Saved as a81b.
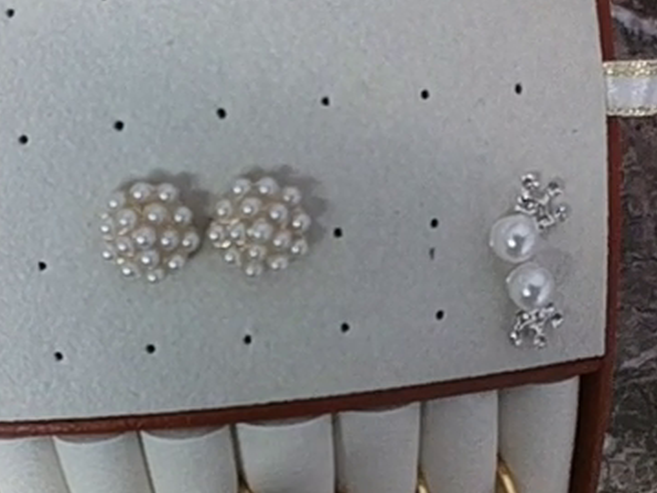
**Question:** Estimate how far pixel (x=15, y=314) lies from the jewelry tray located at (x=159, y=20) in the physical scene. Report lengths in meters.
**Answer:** 0.048

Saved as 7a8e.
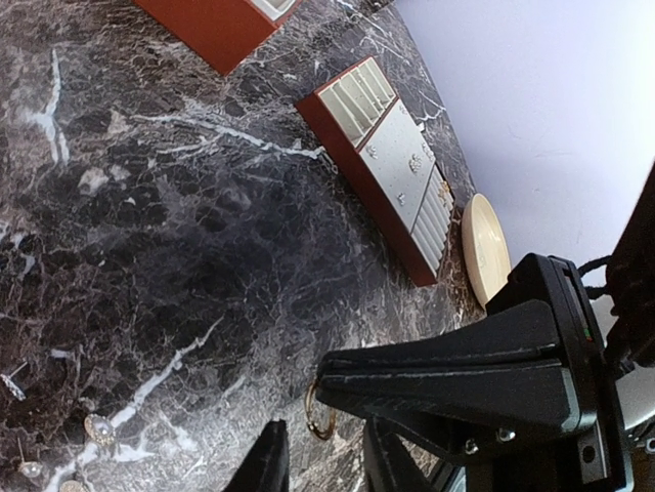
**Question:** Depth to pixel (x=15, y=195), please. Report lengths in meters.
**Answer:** 0.114

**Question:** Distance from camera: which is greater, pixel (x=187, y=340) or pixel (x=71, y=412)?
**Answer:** pixel (x=187, y=340)

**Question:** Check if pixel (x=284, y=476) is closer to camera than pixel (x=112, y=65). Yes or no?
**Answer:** Yes

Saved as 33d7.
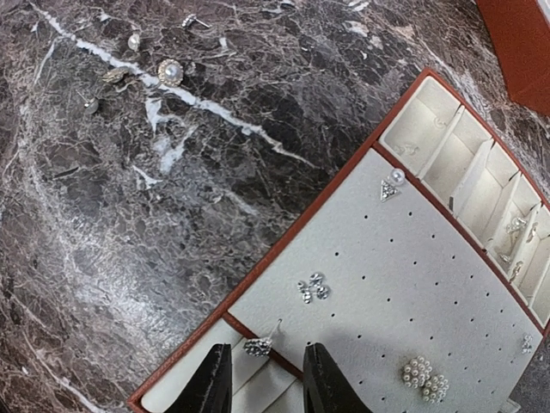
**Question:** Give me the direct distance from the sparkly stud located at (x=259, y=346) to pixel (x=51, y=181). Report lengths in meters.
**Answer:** 0.137

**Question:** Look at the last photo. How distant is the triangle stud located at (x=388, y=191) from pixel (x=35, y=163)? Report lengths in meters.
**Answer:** 0.186

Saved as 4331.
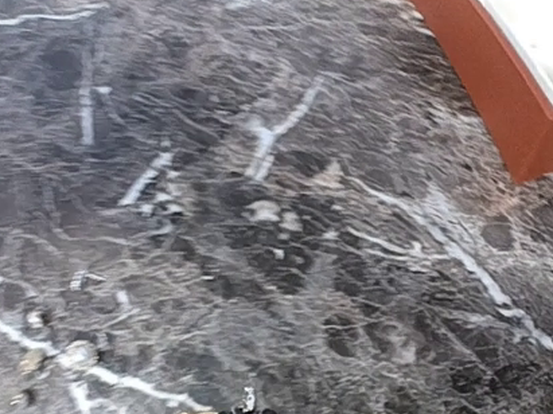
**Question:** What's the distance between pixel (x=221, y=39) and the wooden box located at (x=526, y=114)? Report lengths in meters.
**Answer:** 0.186

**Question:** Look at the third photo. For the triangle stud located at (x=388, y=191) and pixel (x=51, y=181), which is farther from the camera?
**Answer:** pixel (x=51, y=181)

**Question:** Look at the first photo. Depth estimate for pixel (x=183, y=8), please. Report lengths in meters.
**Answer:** 0.080

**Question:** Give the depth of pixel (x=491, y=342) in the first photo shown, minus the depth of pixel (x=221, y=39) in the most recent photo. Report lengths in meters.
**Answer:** -0.178

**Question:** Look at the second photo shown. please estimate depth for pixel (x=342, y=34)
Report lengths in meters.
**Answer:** 0.371

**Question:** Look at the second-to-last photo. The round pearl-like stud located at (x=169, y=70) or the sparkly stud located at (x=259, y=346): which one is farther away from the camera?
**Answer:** round pearl-like stud

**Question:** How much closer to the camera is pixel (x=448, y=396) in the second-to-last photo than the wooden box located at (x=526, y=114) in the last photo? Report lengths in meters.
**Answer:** 0.068

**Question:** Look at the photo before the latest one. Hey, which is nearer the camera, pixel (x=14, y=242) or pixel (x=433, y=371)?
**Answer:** pixel (x=433, y=371)

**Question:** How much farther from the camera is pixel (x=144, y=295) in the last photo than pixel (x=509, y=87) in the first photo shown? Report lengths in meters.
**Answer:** 0.129

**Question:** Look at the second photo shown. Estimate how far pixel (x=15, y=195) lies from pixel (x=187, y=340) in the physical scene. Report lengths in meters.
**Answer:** 0.110

